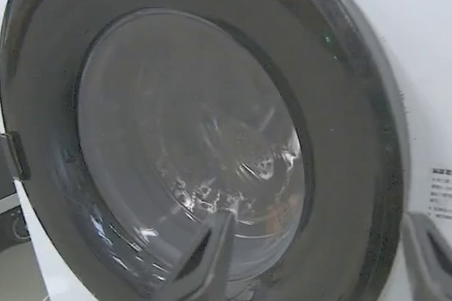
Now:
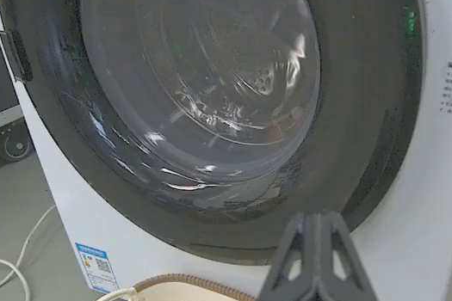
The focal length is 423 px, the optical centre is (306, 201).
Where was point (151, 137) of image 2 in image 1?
[142, 232]
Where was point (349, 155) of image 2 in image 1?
[336, 261]
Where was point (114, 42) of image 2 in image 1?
[110, 143]
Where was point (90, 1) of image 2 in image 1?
[89, 106]
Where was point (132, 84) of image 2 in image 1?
[127, 182]
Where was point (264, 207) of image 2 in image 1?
out of view
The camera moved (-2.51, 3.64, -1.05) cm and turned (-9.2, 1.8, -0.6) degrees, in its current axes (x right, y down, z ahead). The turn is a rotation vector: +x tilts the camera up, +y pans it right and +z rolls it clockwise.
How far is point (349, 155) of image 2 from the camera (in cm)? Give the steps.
Same point in image 1: (336, 261)
Lens distortion: small
With the camera's turn undone = (336, 261) rotated by (9.2, -1.8, 0.6) degrees = (322, 193)
Disparity in y = 193 - 155 = 38 px
Pixels from centre = 193 - 201 = -8 px
Depth = (focal length * move down - pixels from centre * move ahead) / disparity = (423 * 3.64 - (-8) * (-1.05)) / 38 = (1539.72 - 8.4) / 38 = 1531.32 / 38 = 40.3 cm
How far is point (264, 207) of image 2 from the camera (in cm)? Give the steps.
Same point in image 1: out of view, so can't triangulate
Depth by eye: about 46.8 cm
